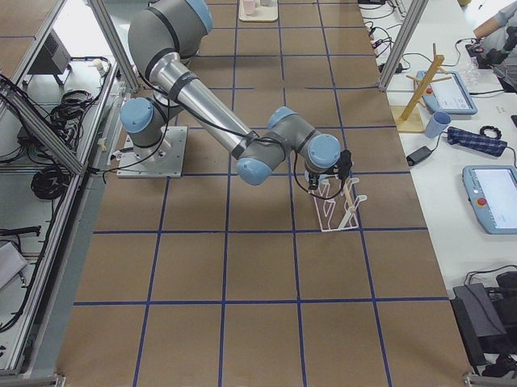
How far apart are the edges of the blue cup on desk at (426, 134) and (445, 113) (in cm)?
11.5
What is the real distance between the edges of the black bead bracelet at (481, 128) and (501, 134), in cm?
8.2
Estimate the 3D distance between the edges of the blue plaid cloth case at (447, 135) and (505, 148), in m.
0.23
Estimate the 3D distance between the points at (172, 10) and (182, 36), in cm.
5.7
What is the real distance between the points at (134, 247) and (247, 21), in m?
1.38
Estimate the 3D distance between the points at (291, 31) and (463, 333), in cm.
156.3
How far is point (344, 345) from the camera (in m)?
0.88
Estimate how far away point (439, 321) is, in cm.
91.2
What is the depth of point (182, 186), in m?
1.16
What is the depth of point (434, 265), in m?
1.00
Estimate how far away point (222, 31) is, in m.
1.64
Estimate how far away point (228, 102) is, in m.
1.37
